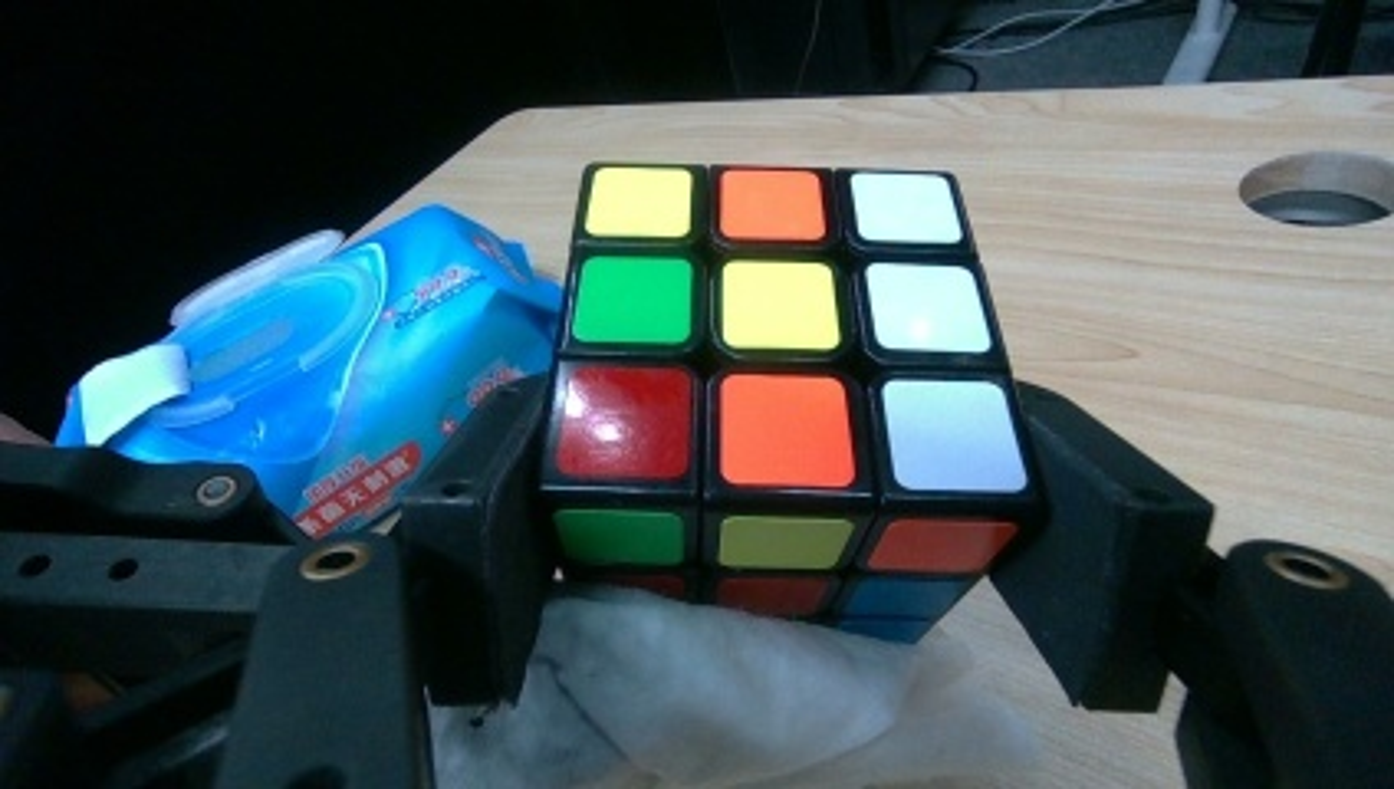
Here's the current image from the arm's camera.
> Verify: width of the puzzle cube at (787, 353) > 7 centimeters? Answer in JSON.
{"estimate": false}
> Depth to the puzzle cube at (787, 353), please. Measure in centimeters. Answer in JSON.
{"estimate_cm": 7.7}
